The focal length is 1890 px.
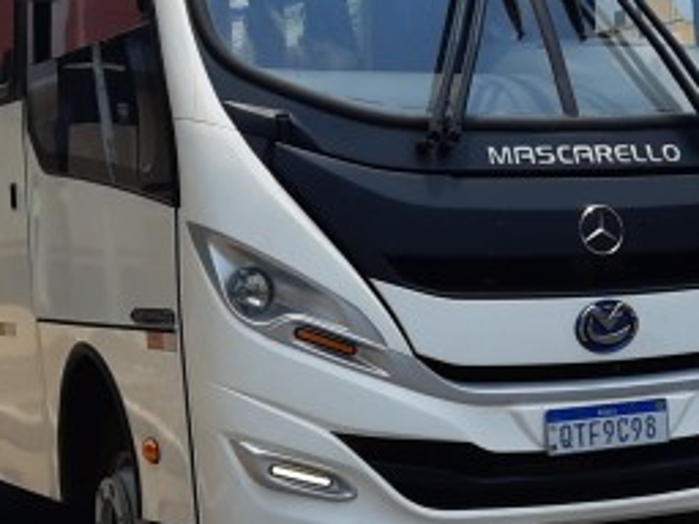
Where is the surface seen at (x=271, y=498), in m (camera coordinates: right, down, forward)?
(-0.23, 0.71, 5.68)

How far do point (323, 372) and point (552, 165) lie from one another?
0.98 m

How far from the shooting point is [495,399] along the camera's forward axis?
18.9 feet

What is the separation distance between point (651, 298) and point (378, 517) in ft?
3.65

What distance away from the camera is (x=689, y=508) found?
6157 mm

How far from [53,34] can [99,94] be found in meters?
0.64

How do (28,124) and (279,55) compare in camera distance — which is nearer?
(279,55)

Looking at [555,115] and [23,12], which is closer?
[555,115]

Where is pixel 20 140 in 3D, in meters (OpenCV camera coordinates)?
(-1.28, -0.47, 7.36)

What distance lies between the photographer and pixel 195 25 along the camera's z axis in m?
5.84

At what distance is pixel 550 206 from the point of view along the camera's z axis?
583 cm

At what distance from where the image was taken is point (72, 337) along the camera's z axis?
681cm

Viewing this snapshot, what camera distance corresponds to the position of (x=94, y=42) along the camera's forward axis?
652 centimetres

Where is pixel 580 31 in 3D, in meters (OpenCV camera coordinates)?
(0.75, -0.75, 6.17)

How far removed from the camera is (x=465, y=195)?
5730 millimetres

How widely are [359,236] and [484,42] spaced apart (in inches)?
33.1

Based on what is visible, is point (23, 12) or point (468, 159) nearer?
point (468, 159)

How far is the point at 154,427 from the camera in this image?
6.11 metres

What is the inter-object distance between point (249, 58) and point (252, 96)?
154 mm

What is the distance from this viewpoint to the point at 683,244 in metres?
6.01

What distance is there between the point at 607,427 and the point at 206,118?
1573mm
